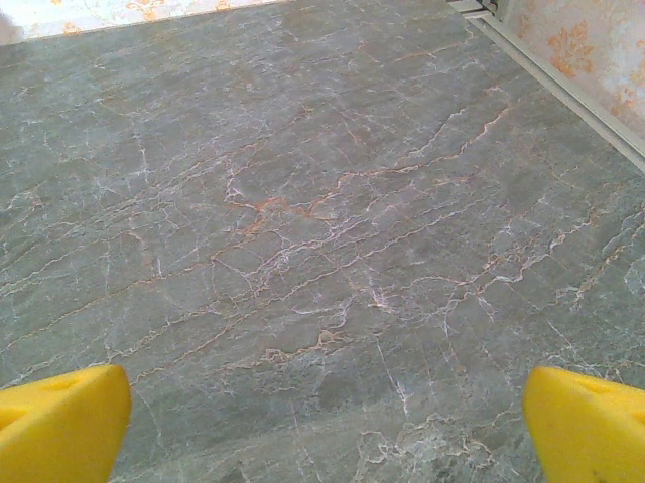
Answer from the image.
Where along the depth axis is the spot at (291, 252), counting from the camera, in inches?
7.6 inches
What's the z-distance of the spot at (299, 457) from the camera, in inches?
5.4 inches
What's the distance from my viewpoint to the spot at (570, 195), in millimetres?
208 millimetres
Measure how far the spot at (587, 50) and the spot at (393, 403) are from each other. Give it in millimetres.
360 millimetres
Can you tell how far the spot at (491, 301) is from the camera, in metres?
0.172 metres
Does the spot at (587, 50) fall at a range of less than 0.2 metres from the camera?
no
